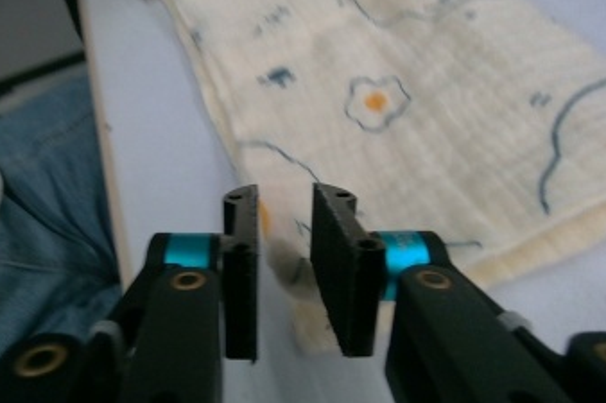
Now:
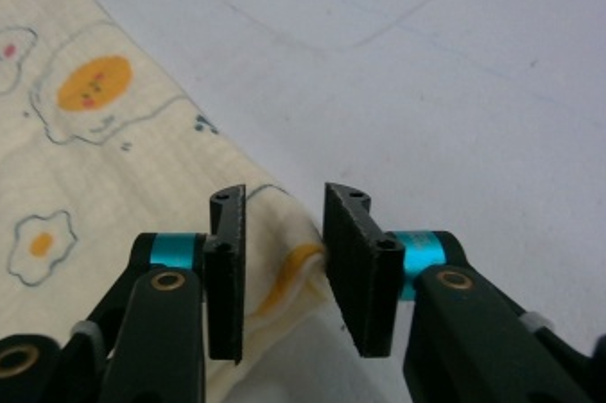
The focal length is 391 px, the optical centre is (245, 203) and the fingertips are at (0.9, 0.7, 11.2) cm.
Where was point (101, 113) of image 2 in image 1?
out of view
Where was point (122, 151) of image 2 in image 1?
[466, 20]
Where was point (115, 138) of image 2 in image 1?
[457, 11]
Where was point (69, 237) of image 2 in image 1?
[401, 96]
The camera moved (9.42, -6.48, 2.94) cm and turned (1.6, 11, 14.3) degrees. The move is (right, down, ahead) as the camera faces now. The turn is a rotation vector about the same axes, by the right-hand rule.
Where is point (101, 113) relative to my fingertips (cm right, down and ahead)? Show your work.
Match in image 1: out of view, so can't triangulate
Depth ≈ 16.8 cm
Right of the camera = (x − centre x) × depth / focal length = (101 − 245) × 16.8 / 391 = -6.2 cm
Down from the camera = (y − centre y) × depth / focal length = (113 − 203) × 16.8 / 391 = -3.9 cm
Offset = (right, down, depth) − fingertips = (-6.2, -3.9, 16.8) − (0.9, 0.7, 11.2) = (-7.1, -4.6, 5.6) cm
Would the fingertips close on that exact spot? no
